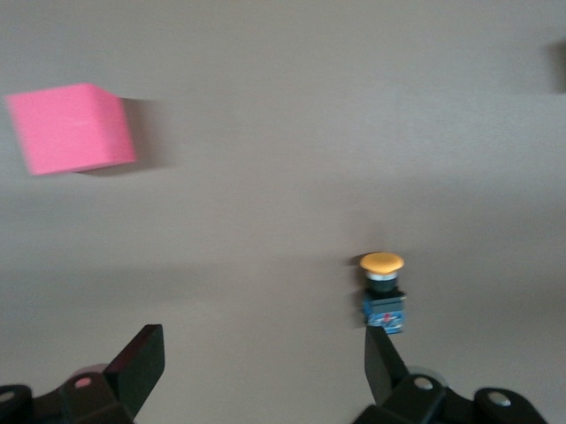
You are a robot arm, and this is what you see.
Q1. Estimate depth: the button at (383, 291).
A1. 33.6 centimetres.

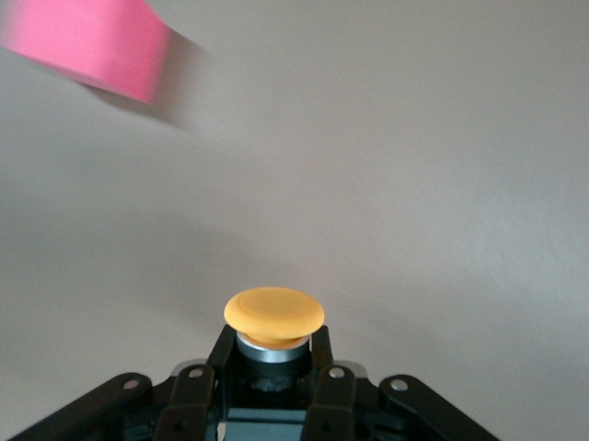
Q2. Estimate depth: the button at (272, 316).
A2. 12.2 centimetres.

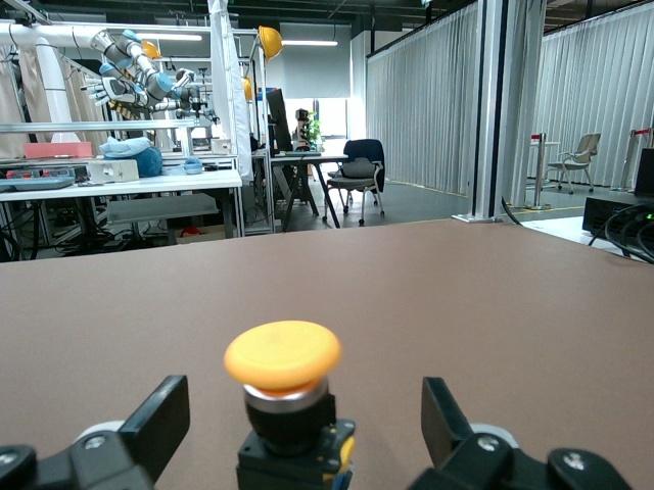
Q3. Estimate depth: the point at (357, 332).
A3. 30.2 centimetres.

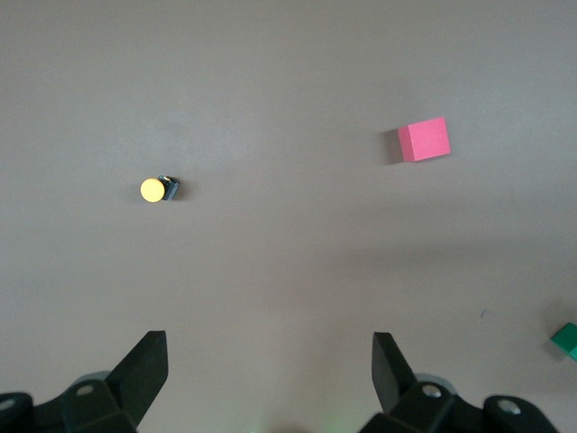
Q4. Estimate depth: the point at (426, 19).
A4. 59.0 centimetres.

